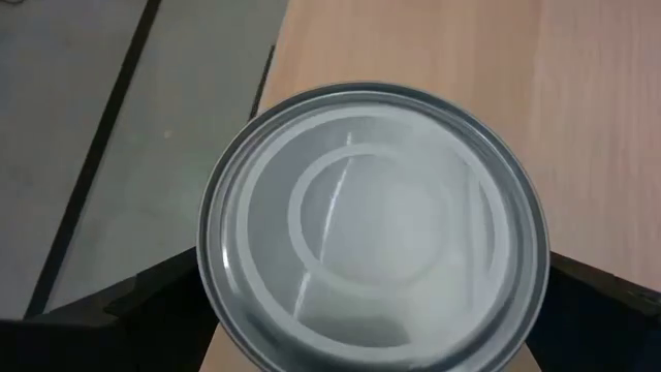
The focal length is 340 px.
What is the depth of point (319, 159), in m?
0.087
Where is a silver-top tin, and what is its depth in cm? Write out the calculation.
Position in the image: (374, 229)
Endpoints: (199, 227), (544, 227)
Span in the image = 544 − 199 = 345 px
Physical span ≈ 8.4 cm
Distance = focal length × physical span ÷ span in the image = 340 × 8.4 ÷ 345 = 8.3 cm
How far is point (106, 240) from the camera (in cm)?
120.9
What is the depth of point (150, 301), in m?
0.064
